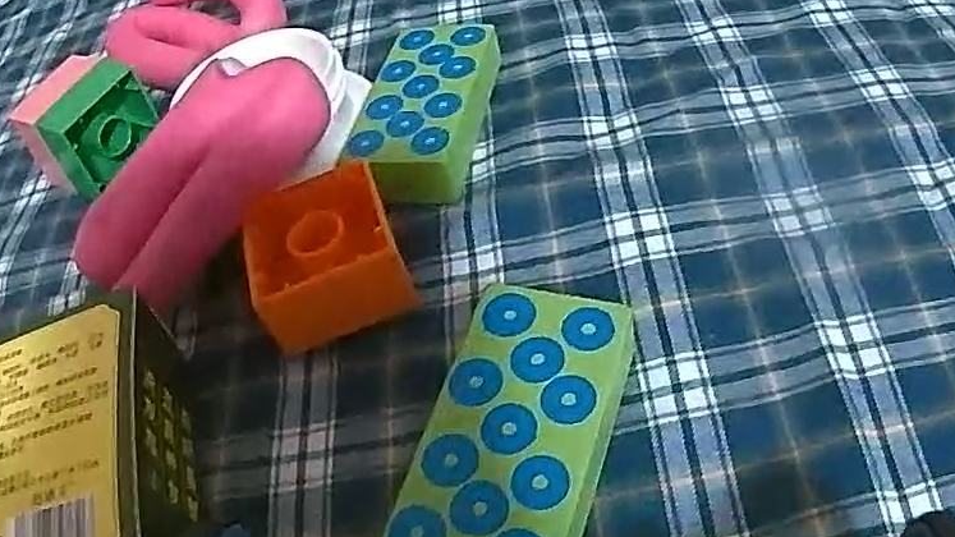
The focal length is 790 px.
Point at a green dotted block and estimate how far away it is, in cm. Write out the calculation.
Position in the image: (508, 460)
Edges: (430, 416), (601, 473)
Apparent size = sqrt((601 - 430)^2 + (473 - 416)^2) = 180 px
Physical size ≈ 3.2 cm
Distance = focal length * physical size / apparent size = 790 * 3.2 / 180 = 14.0 cm
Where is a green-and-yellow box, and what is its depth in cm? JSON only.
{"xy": [46, 482], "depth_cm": 11.5}
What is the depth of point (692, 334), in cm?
16.2
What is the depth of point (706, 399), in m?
0.152
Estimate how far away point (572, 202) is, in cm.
18.6
